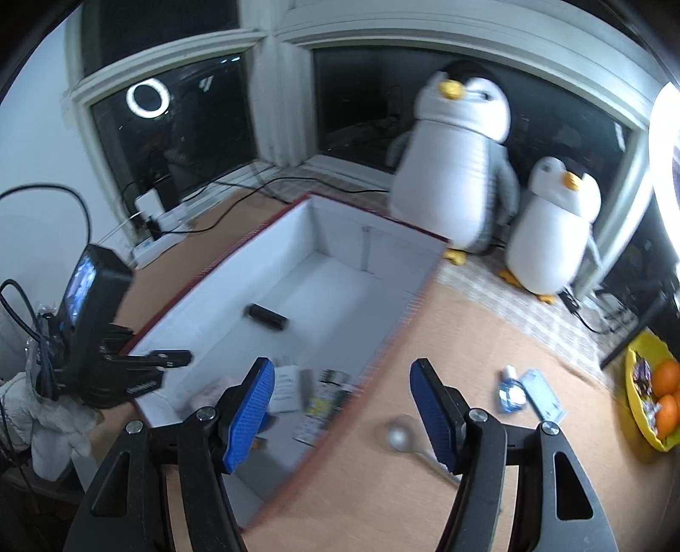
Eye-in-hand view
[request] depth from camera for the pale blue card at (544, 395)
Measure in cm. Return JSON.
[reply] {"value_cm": 23.0}
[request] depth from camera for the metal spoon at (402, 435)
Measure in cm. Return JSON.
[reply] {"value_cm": 22.6}
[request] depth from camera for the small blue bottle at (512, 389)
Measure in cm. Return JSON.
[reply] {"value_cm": 23.4}
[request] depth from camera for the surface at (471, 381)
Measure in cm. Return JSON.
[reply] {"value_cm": 25.9}
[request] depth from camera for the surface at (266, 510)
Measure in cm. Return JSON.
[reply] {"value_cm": 11.3}
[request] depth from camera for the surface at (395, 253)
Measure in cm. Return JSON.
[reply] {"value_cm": 31.2}
